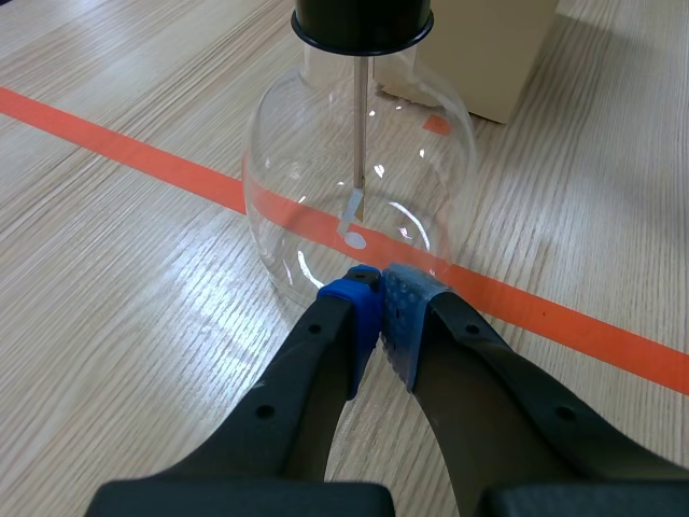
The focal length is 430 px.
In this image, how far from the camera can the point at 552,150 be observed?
25.8 centimetres

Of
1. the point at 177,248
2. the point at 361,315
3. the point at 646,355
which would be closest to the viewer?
the point at 361,315

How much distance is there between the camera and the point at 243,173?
23.7cm

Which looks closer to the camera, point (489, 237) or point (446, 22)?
point (489, 237)

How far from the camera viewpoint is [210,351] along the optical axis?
0.599 ft

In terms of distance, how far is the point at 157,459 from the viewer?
6.25 inches

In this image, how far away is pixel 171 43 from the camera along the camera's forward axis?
1.040ft

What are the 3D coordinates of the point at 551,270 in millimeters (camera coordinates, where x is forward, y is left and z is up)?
(208, -101, -2)

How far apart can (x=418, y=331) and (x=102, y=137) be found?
0.807 ft

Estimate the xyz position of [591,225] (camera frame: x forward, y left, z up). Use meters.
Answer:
(0.225, -0.130, 0.022)

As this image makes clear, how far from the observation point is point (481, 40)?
238mm

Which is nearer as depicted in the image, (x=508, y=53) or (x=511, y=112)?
(x=508, y=53)

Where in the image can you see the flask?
(313, 183)

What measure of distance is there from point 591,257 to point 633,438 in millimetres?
88

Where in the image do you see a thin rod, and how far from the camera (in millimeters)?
[359, 129], 127 millimeters

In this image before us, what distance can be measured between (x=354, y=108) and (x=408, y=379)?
0.259 ft

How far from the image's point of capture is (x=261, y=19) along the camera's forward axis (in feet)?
1.106

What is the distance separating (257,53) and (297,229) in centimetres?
17.3

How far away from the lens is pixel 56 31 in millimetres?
323
